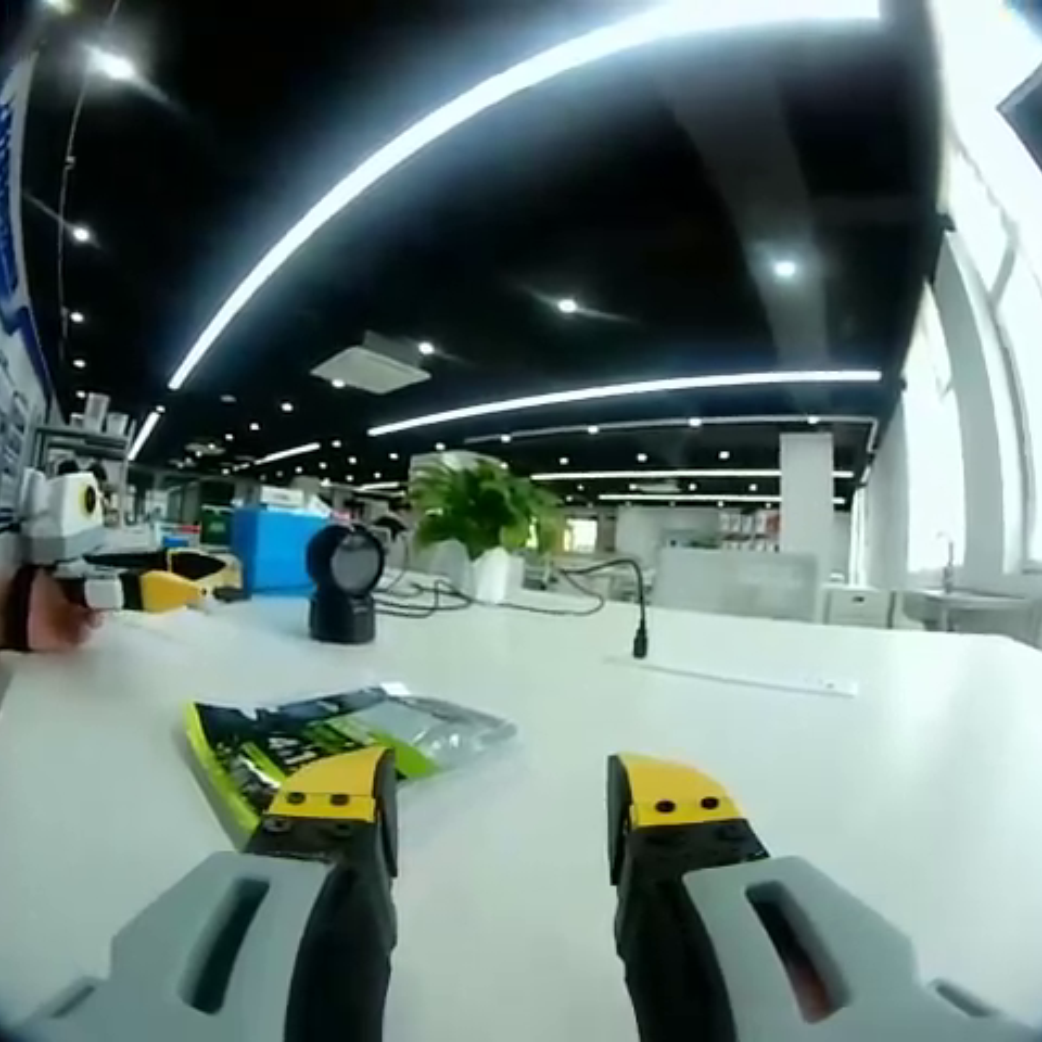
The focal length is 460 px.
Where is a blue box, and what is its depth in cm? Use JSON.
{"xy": [270, 541], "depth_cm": 71.7}
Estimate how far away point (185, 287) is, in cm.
265.4
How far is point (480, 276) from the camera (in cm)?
295.8
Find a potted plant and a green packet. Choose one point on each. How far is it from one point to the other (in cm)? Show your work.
Potted plant: at (483, 509), depth ≈ 96.0 cm
Green packet: at (246, 750), depth ≈ 17.4 cm
Offset across the image ≈ 16.8 cm
Depth offset = 96.0 - 17.4 = 78.6 cm
Distance = √(offset across the image² + depth offset²) = √(16.8² + 78.6²) = 80.4 cm
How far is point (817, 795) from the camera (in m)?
0.182
